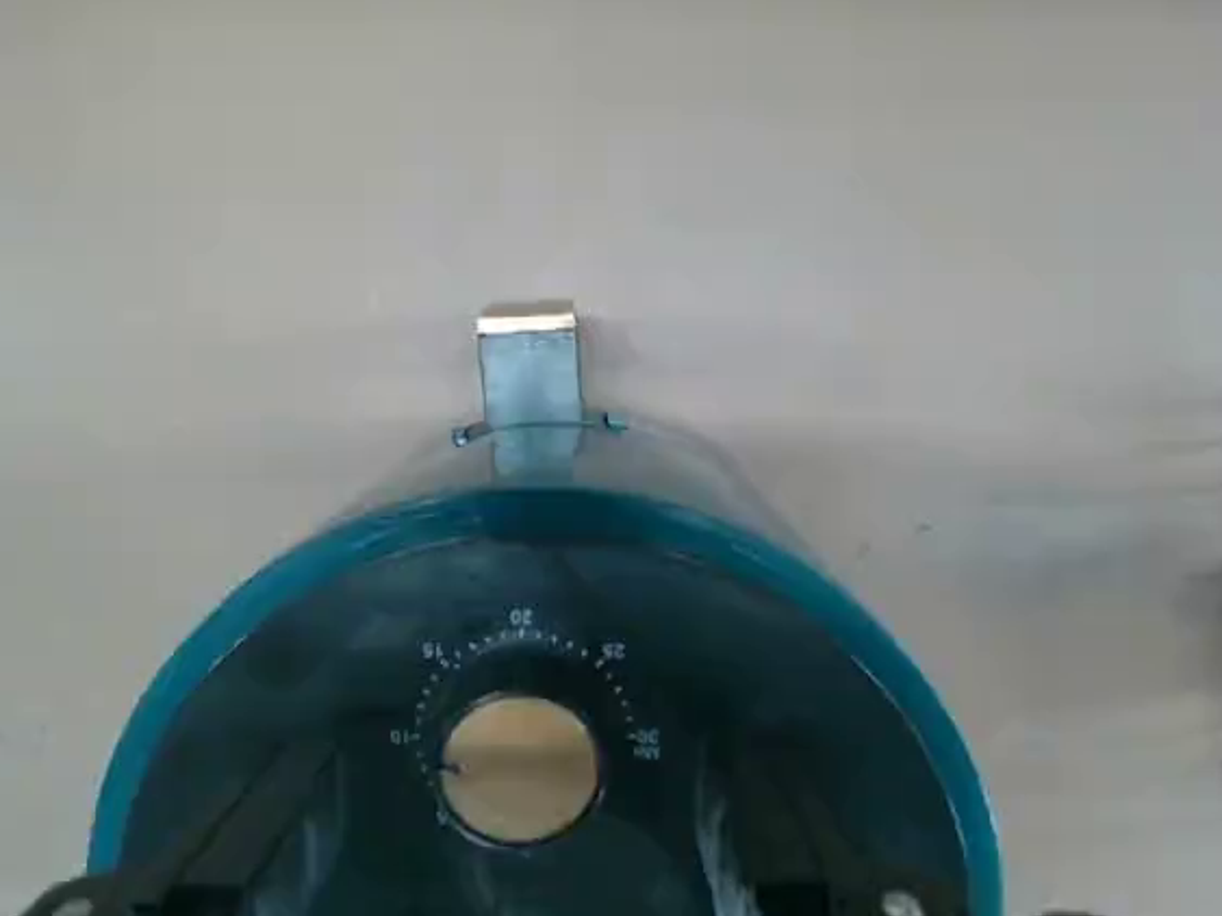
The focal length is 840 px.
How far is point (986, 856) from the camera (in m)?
0.186
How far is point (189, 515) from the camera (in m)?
0.444
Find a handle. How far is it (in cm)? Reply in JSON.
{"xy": [528, 370], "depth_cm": 29.5}
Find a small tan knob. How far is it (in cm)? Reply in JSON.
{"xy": [513, 769], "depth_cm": 16.0}
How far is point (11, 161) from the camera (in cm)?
42.0
